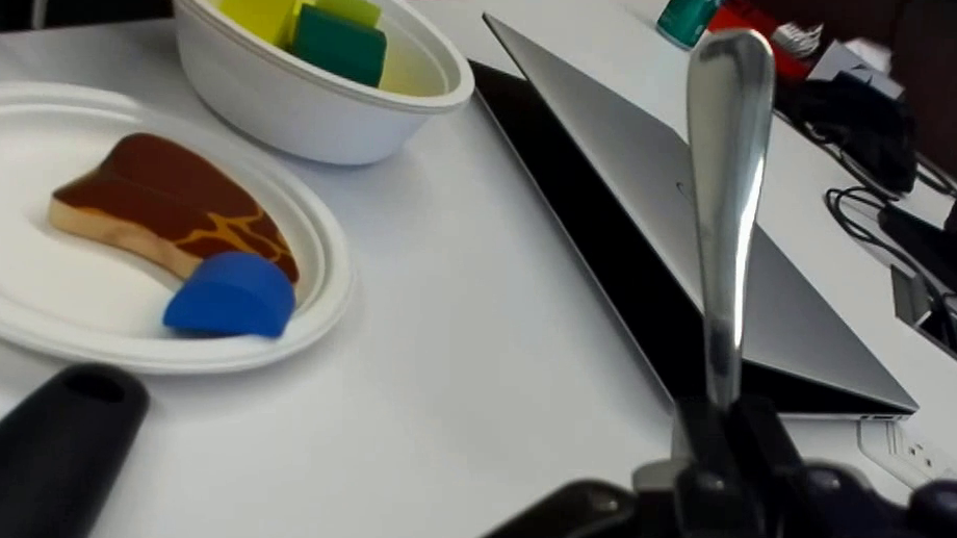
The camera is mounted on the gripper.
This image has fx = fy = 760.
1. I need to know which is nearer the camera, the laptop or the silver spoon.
the silver spoon
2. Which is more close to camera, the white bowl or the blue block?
the blue block
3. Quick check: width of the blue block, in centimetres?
3.6 centimeters
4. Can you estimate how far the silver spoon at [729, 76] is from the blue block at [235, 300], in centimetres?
17.0 centimeters
